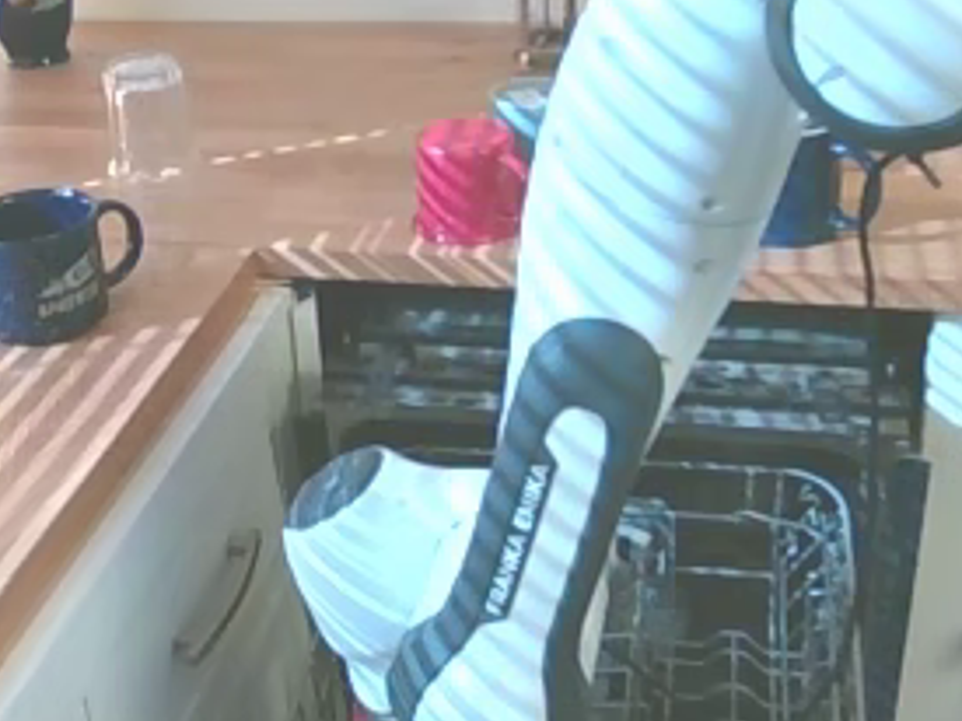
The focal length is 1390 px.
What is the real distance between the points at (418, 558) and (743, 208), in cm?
28.0
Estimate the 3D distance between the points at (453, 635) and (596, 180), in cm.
22.7
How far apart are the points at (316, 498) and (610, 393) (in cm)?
22.6
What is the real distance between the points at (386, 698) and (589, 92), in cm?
38.0
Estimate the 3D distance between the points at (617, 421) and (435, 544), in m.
0.193
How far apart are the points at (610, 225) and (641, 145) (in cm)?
3.9
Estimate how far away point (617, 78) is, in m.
0.600
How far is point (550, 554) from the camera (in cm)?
63.4
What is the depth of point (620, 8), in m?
0.599
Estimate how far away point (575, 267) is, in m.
0.620
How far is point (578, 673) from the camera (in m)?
0.654
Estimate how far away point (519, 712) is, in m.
0.654
